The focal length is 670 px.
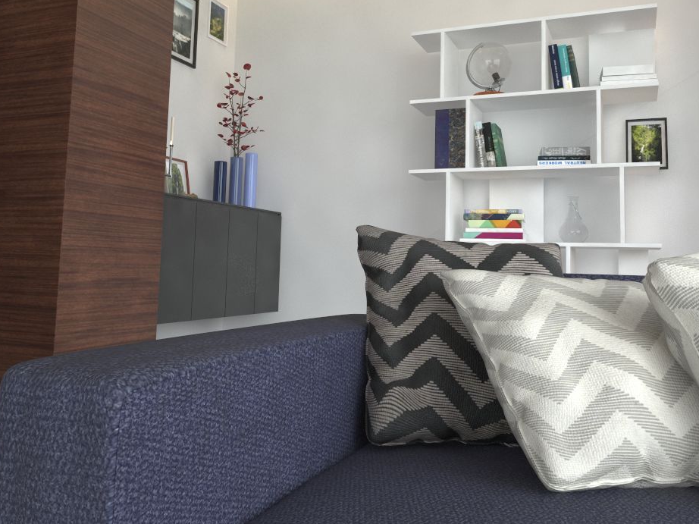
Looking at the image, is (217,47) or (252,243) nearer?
(252,243)

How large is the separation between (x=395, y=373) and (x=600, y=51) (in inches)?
107

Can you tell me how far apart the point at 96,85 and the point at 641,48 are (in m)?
2.52

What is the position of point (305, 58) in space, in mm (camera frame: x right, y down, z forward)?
(-268, -1230, 3949)

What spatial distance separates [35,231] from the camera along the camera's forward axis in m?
2.44

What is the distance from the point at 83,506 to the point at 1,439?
0.12 m

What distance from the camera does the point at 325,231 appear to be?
12.7 feet

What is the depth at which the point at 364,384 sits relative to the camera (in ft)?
4.04

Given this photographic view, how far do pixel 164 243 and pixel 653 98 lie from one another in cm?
238

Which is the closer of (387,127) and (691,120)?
(691,120)

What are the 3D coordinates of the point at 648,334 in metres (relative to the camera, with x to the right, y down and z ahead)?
(0.46, 0.11, 1.04)

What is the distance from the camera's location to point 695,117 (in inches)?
123

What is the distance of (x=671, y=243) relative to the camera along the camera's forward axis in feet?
10.4

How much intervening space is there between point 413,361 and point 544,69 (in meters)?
2.36

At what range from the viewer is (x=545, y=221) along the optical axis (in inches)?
134

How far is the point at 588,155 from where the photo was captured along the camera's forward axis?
3.11m

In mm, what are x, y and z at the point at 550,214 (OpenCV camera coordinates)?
(1014, -243, 3390)

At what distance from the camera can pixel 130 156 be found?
269 cm

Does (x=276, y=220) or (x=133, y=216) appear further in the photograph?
(x=276, y=220)

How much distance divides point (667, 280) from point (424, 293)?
398 millimetres

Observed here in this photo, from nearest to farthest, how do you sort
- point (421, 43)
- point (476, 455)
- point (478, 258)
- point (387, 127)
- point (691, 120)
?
point (476, 455)
point (478, 258)
point (691, 120)
point (421, 43)
point (387, 127)

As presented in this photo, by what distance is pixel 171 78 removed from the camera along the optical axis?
3.59 m

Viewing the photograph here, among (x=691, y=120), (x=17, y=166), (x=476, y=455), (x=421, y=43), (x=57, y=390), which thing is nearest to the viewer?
(x=57, y=390)
